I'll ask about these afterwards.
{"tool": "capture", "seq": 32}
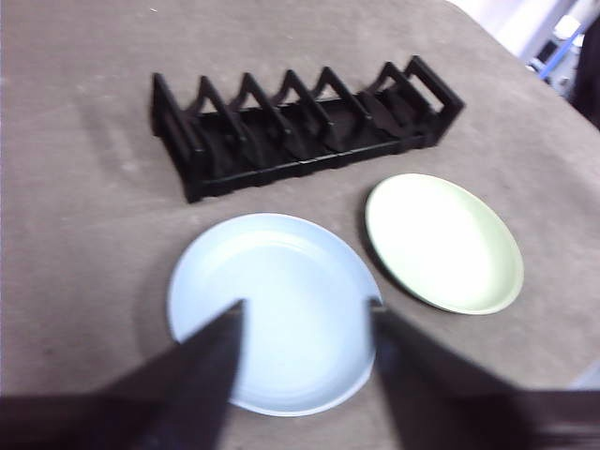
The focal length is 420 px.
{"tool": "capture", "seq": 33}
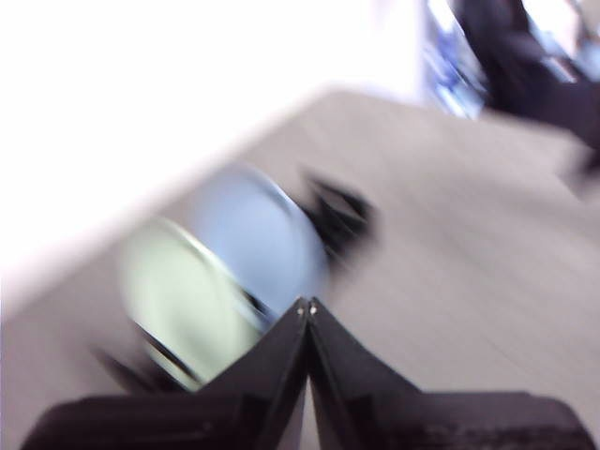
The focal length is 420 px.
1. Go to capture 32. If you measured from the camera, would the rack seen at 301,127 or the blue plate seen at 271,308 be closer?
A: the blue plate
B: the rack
A: the blue plate
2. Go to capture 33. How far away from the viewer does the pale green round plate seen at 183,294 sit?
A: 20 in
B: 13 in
A: 20 in
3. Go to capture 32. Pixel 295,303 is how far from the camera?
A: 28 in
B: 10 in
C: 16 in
C: 16 in
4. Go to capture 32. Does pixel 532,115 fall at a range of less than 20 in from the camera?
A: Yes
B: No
B: No
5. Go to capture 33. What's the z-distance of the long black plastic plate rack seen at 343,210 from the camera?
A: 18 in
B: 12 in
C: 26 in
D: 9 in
C: 26 in
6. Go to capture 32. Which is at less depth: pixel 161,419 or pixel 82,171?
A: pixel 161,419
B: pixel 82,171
A: pixel 161,419
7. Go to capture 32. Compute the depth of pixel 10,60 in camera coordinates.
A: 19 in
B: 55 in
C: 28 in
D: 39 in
A: 19 in
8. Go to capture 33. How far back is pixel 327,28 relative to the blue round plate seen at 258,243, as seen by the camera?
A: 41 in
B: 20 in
B: 20 in
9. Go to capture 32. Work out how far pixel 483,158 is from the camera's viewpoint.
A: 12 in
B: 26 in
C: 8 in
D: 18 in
B: 26 in
